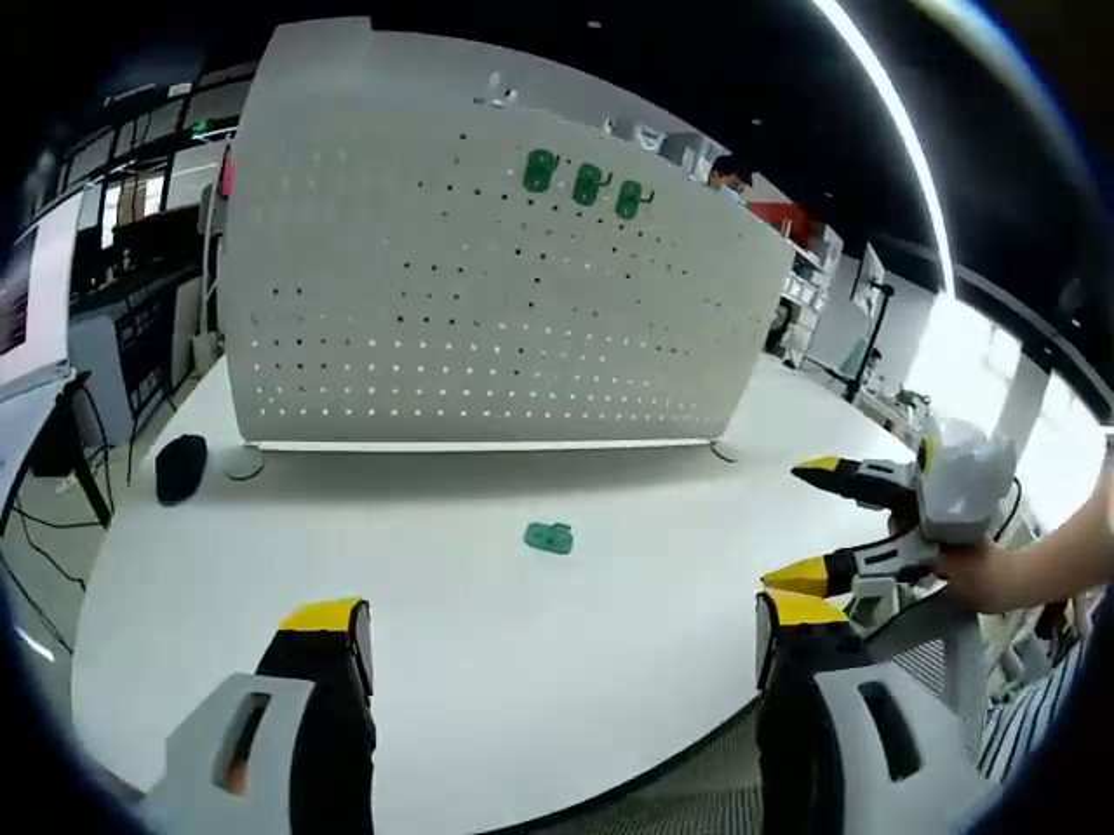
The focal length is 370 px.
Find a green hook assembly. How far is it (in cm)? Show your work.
Location: (550, 538)
Endpoints: (523, 539), (575, 539)
Apparent size = 575 - 523 = 52 px
True size ~ 4.8 cm
Distance = focal length * true size / apparent size = 370 * 4.8 / 52 = 34.2 cm
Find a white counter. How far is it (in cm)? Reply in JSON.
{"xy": [401, 592], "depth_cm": 24.5}
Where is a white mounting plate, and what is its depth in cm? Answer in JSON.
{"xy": [436, 296], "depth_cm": 32.0}
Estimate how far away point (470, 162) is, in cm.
25.9
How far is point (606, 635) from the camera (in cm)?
25.8
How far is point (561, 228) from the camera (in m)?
0.326
